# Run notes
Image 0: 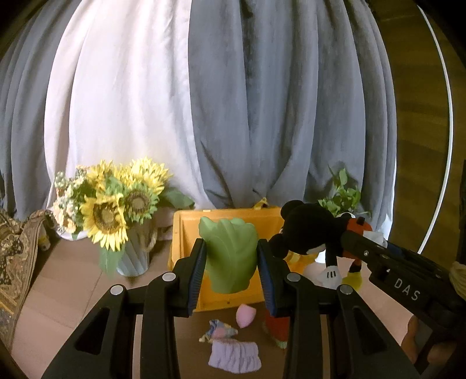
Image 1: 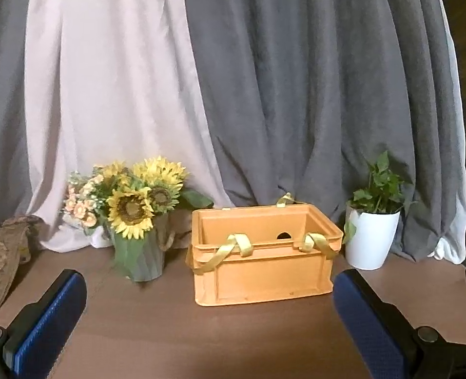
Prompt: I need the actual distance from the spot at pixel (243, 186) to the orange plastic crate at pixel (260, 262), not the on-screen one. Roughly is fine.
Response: 31 cm

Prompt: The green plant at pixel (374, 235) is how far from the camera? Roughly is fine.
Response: 63 cm

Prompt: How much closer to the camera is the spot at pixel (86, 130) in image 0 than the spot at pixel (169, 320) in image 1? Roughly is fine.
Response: 20 cm

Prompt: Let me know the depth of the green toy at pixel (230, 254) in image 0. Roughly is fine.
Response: 10 cm

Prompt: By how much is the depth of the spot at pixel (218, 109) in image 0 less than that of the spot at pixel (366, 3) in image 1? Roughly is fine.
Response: 18 cm

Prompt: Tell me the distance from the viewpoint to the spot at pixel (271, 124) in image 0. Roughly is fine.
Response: 45 cm

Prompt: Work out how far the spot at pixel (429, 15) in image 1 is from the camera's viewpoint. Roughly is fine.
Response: 52 cm

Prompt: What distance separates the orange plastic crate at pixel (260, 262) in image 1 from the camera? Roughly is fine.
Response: 55 cm

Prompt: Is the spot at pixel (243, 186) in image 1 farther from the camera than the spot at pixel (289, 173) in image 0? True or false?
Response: true

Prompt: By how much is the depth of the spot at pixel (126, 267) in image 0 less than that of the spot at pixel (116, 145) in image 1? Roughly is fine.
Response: 33 cm

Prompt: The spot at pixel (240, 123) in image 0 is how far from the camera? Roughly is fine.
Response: 41 cm

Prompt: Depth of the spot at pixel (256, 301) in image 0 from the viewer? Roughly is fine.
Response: 33 cm

